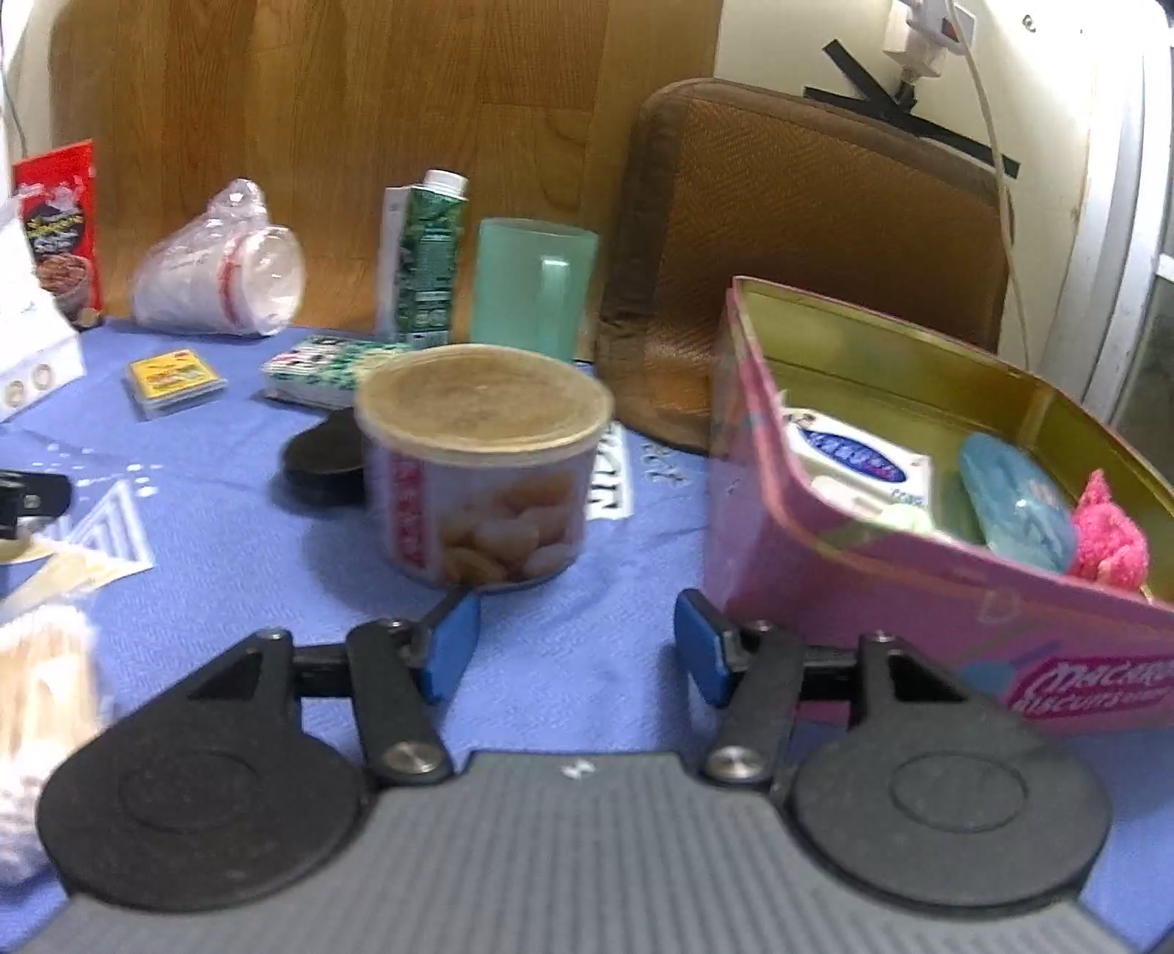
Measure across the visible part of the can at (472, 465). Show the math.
True size: about 6.9 cm
Opposite edges: (365, 452), (590, 480)
Size in the image = sqrt((590 - 365)^2 + (480 - 452)^2) = 227 px
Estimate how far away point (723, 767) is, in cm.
5.6
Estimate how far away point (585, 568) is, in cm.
18.4
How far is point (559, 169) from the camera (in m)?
0.38
